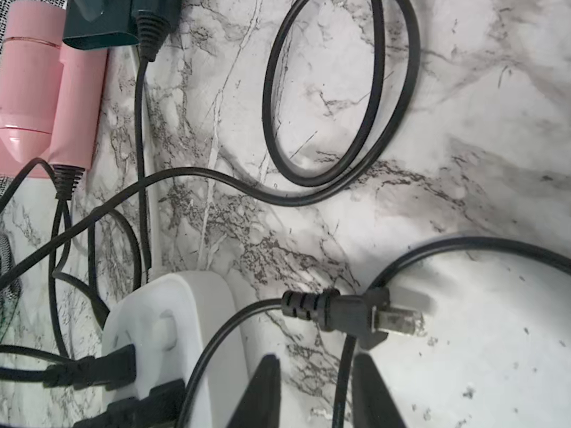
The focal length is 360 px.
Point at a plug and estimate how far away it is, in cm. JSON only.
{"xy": [363, 316], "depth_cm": 13.8}
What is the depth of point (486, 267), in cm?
13.6
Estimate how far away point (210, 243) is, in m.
0.23
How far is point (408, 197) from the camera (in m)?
0.16
